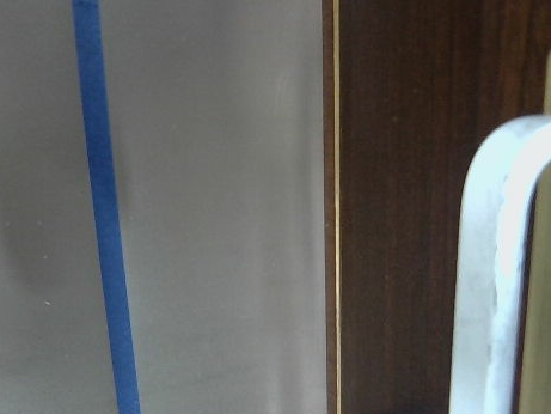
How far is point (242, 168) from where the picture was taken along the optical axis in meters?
0.26

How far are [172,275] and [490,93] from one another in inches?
6.07

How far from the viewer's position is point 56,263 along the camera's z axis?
0.23 metres

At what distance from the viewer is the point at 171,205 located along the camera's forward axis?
0.25 meters

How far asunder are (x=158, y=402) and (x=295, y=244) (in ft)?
0.33

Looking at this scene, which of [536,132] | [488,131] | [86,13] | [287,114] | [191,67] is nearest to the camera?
[536,132]

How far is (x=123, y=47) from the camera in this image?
0.751ft

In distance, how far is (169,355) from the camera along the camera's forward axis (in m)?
0.26

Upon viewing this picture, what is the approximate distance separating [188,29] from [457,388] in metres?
0.18

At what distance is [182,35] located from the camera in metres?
0.24

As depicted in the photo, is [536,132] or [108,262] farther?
[108,262]

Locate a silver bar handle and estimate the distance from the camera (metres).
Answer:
[493, 300], 0.120 metres

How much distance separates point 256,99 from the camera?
256 mm

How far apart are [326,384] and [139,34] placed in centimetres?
19.7

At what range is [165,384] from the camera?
26.0cm

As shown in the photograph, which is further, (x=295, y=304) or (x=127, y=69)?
(x=295, y=304)

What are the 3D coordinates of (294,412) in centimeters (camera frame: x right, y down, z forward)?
(1.0, 11.0, 29.2)

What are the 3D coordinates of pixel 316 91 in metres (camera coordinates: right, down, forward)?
(0.019, -0.055, 0.267)
